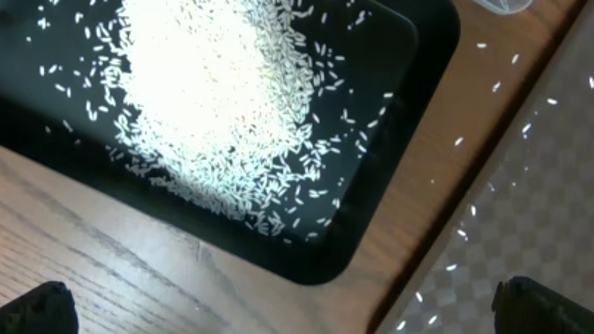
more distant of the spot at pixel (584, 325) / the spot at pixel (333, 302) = The spot at pixel (333, 302).
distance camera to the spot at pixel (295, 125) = 11.9 in.
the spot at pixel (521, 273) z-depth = 12.9 in.
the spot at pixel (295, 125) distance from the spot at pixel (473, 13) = 5.4 in.
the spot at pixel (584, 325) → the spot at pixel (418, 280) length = 10.1 in.
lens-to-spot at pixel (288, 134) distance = 11.9 in.
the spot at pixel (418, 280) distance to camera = 12.6 in.
